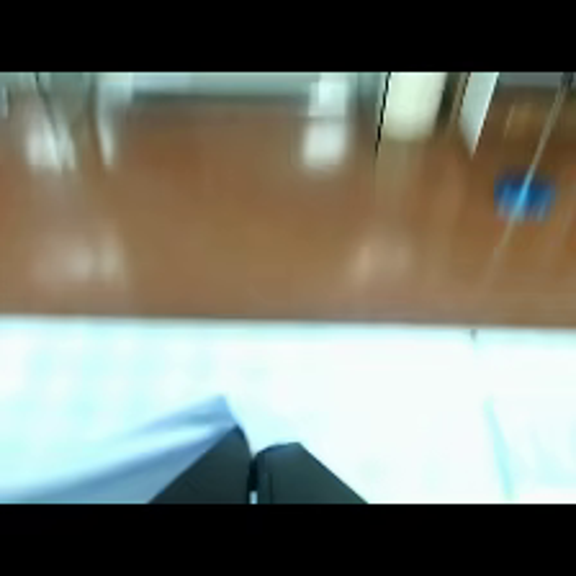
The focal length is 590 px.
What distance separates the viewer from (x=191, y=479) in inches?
5.66

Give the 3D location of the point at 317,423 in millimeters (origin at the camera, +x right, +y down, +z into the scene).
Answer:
(90, 135, 780)

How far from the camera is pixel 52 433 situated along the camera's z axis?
0.770 meters

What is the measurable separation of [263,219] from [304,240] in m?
0.092

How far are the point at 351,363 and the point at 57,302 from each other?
0.469 metres

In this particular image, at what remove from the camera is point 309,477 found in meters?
0.147

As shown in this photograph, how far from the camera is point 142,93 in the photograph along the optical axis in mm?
1383

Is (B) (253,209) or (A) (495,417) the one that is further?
(B) (253,209)

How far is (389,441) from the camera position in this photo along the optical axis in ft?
2.495

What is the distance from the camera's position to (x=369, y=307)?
941mm

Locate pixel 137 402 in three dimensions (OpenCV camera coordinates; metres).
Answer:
(-0.153, 0.111, 0.804)

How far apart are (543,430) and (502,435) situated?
0.184 feet

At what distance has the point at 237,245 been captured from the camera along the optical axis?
1035mm

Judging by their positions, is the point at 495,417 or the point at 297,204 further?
the point at 297,204

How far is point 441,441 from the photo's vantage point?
76.1cm

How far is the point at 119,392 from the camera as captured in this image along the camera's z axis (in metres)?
0.816

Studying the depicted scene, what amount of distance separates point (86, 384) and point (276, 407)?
26.8cm

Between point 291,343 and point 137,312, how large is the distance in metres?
0.250

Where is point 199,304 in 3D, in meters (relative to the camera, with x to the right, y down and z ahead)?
(-0.080, -0.026, 0.940)

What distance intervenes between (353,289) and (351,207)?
22.5 centimetres
